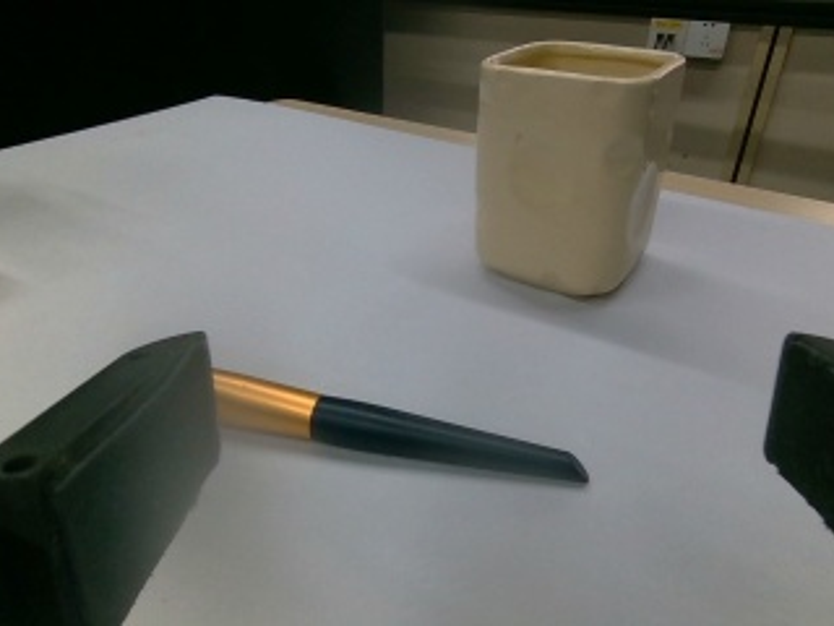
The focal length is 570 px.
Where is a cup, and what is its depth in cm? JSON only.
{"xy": [572, 163], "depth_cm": 24.9}
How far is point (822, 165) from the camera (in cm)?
126.9
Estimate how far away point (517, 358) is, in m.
0.250
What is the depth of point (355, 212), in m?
0.383
